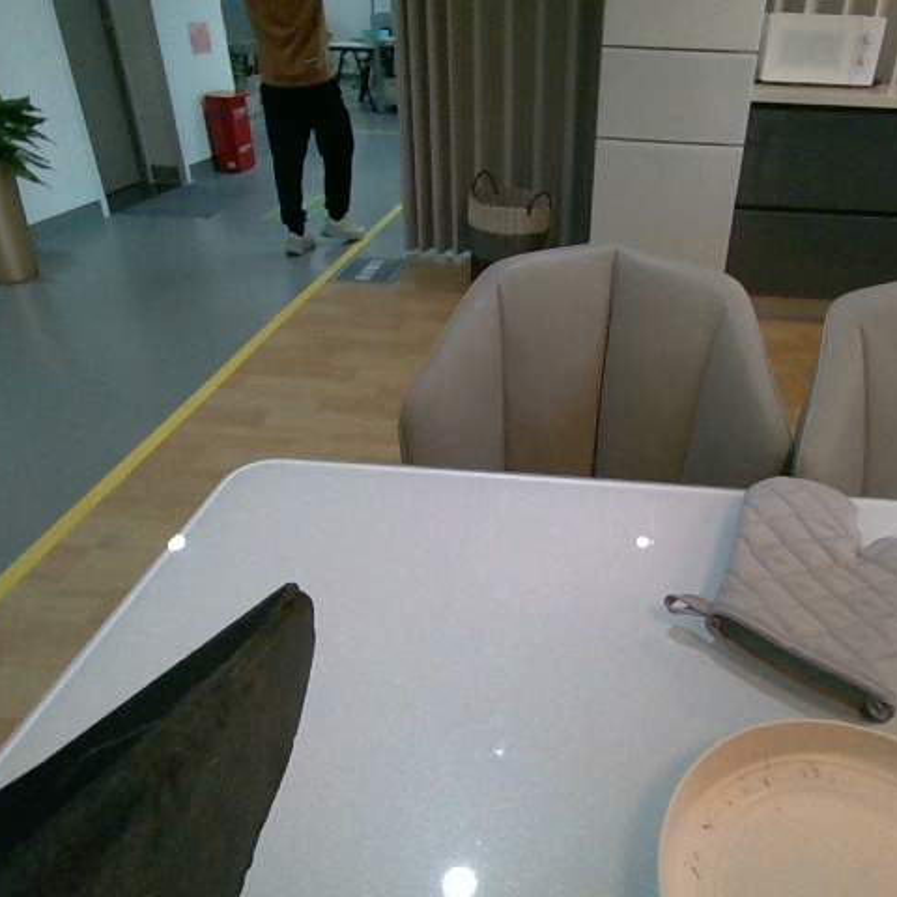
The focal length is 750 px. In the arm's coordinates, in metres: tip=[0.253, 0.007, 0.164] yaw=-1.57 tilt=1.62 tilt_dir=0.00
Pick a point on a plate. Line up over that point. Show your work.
Plate: pixel (701, 841)
Going straight down, the gripper lands: below the picture
Gap right in the picture ~ 0.090 m
Gap up in the picture ~ 0.196 m
Picture right, in the arm's axes = (cos(yaw), sin(yaw)) = (cos(-1.57), sin(-1.57)) = (0.001, -1.000)
Picture up, in the arm's axes = (-sin(yaw), cos(yaw)) = (1.000, 0.001)
Move = gap right * picture right + gap up * picture up = 0.090 * (0.001, -1.000) + 0.196 * (1.000, 0.001) = (0.196, -0.090) m
Target = tip + move = (0.253, 0.007) + (0.196, -0.090) = (0.449, -0.083) m
Length of the move = sqrt(0.196**2 + (-0.090)**2) = 0.216 m
Already lined up (within 0.02 m)? 0.216 >= 0.02, so no
